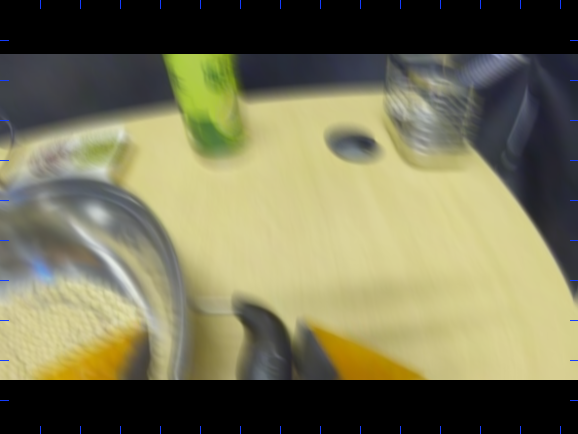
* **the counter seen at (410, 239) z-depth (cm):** 24.5
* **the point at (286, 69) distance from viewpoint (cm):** 53.5
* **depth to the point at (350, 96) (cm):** 43.6
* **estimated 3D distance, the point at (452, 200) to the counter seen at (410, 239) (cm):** 6.8
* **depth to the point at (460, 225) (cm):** 24.9
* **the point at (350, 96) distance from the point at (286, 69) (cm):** 17.0
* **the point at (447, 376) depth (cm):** 16.2
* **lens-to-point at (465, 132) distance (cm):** 28.4
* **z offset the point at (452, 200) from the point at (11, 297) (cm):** 8.1
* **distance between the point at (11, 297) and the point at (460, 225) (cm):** 37.5
